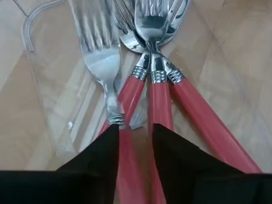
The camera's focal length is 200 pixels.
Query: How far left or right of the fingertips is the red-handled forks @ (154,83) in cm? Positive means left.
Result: -1.5
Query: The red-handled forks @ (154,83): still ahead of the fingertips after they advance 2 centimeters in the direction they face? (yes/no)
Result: Yes
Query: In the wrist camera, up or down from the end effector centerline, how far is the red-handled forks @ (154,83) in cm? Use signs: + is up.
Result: +1.9
